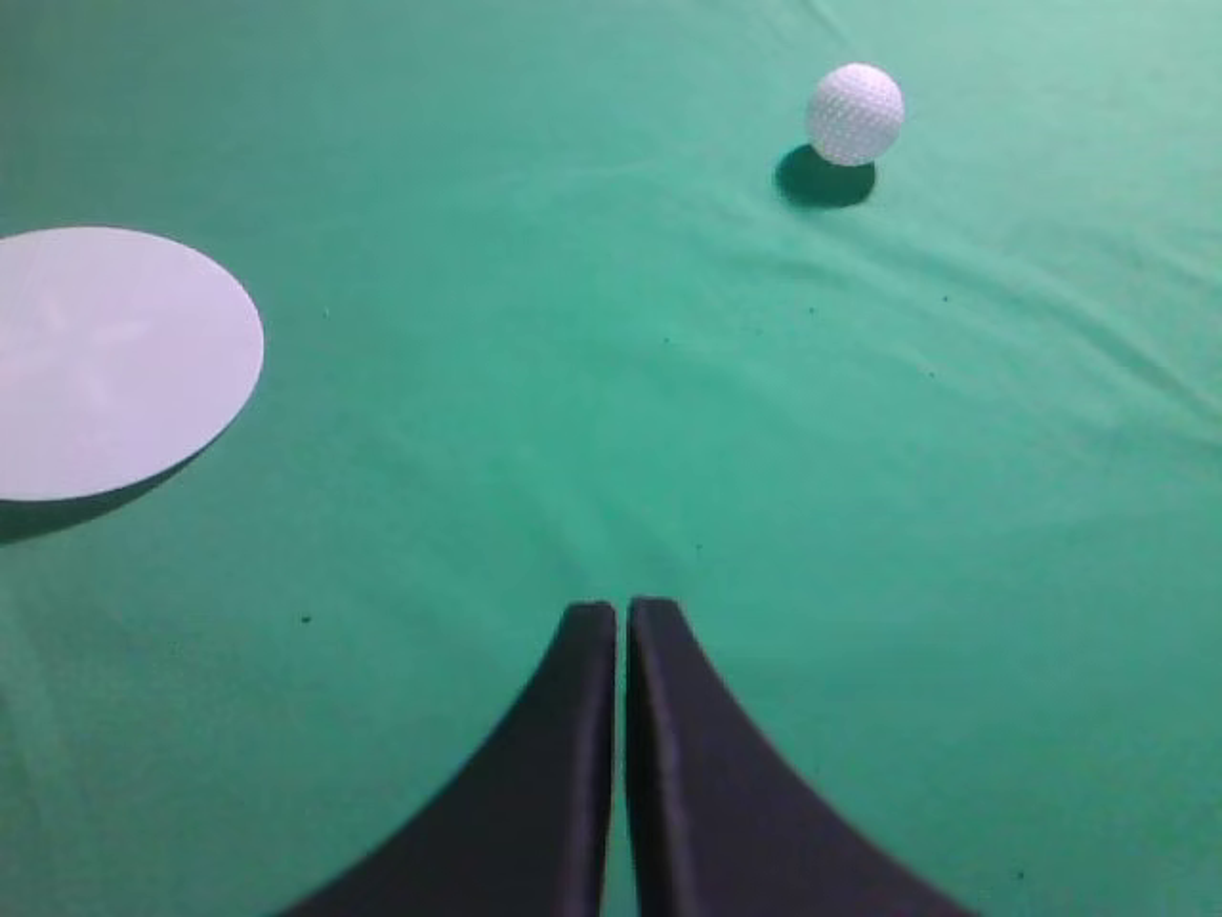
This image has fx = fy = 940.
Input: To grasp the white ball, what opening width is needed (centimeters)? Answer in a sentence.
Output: Measured across, the white ball comes to 3.8 cm.
